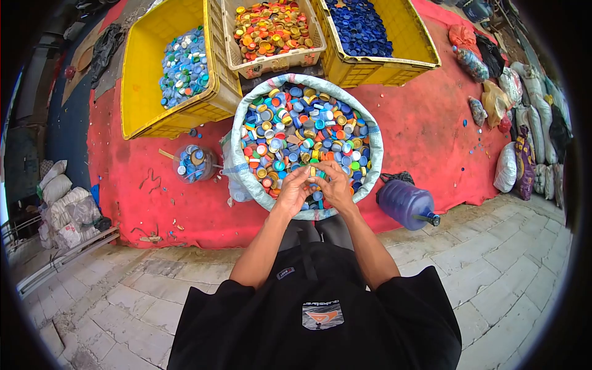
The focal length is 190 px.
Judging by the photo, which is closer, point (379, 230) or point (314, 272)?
point (314, 272)

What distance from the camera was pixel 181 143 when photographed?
1.22 meters

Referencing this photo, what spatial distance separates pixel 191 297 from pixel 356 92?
136.7cm

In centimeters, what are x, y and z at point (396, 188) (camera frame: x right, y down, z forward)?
(67.3, 1.6, 105.5)

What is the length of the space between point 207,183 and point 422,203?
1.41m

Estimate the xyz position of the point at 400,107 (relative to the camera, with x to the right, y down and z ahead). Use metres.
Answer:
(0.806, -0.568, 1.114)

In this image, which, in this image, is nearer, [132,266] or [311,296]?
[311,296]

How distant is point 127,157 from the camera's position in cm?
118.6

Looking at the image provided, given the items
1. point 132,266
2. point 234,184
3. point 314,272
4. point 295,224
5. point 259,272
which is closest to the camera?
point 259,272

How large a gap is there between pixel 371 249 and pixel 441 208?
1.43m

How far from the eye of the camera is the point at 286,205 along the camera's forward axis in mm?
435

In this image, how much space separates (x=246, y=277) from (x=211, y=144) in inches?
41.74

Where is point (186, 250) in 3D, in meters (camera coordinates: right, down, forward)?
(-0.836, 0.522, 1.304)

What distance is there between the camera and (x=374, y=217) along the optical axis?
1.23m

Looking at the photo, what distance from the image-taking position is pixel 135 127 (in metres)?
0.52

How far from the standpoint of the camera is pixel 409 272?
2.242 feet

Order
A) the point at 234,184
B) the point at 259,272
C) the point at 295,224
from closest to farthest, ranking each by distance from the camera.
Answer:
the point at 259,272 → the point at 295,224 → the point at 234,184

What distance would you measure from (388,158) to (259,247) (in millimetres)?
1163

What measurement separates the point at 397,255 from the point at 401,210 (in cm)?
26.3

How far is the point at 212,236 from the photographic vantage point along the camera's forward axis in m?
1.36

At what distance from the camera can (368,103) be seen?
1.14 m

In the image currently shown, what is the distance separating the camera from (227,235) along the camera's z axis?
4.497 ft

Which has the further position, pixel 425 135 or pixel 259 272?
pixel 425 135
